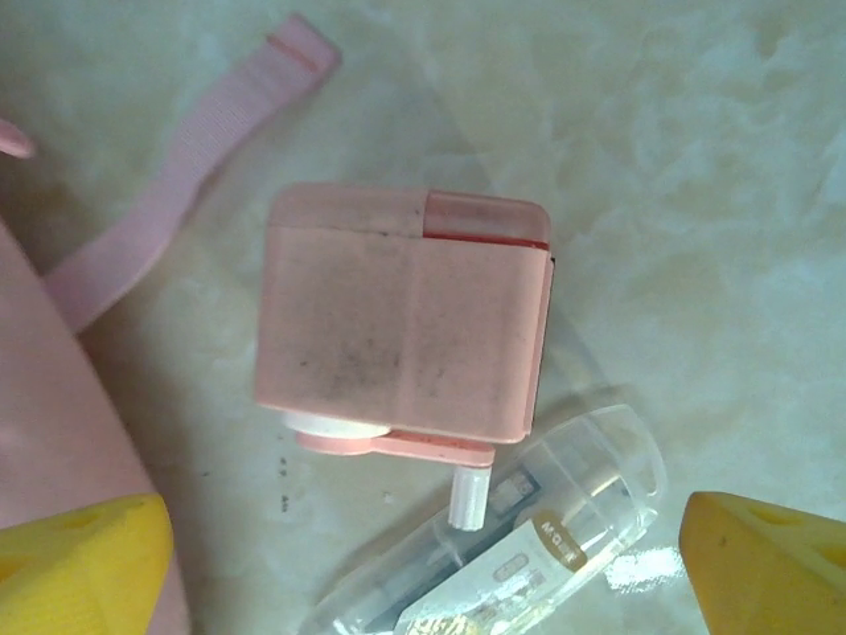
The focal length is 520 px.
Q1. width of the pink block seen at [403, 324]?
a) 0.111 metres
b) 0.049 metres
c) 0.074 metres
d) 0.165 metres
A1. c)

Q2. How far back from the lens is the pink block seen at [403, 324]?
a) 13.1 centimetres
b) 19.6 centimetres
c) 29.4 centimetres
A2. a)

